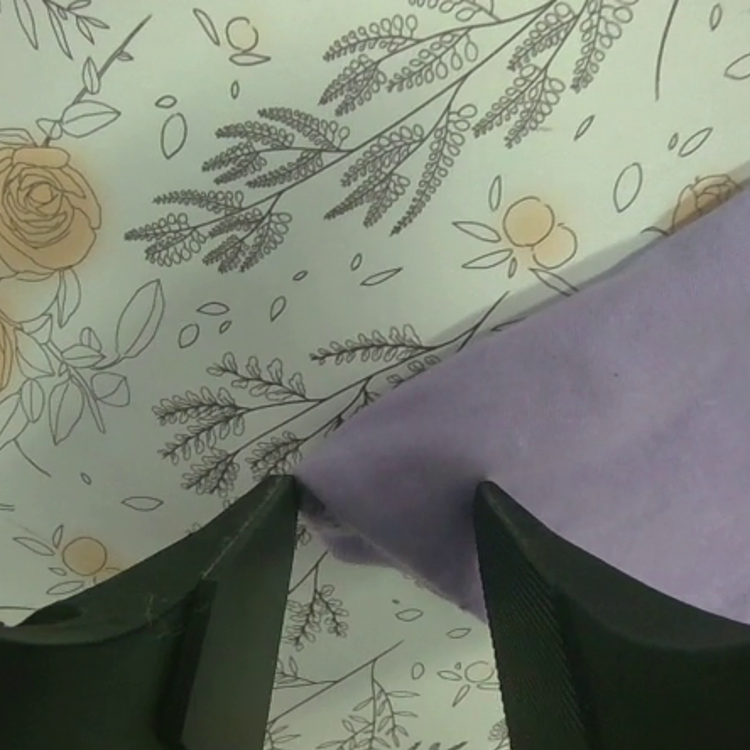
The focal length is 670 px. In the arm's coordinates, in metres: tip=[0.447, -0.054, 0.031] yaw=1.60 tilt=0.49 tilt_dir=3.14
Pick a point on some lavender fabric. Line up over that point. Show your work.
Lavender fabric: pixel (717, 418)
Going straight down, the gripper lands at: (380, 486)
Error right in the image ≈ 0.075 m
Error up in the image ≈ 0.017 m
Image right, in the arm's axes = (cos(yaw), sin(yaw)) = (cos(1.60), sin(1.60)) = (-0.029, 1.000)
Image up, in the arm's axes = (-sin(yaw), cos(yaw)) = (-1.000, -0.029)
Move = error right · image right + error up · image up = 0.075 · (-0.029, 1.000) + 0.017 · (-1.000, -0.029) = (-0.019, 0.075) m
Target = tip + move = (0.447, -0.054) + (-0.019, 0.075) = (0.428, 0.021) m
Distance to move = √((-0.019)² + 0.075²) = 0.077 m
Lined up before the move (within 0.02 m)? 0.077 ≥ 0.02, so no
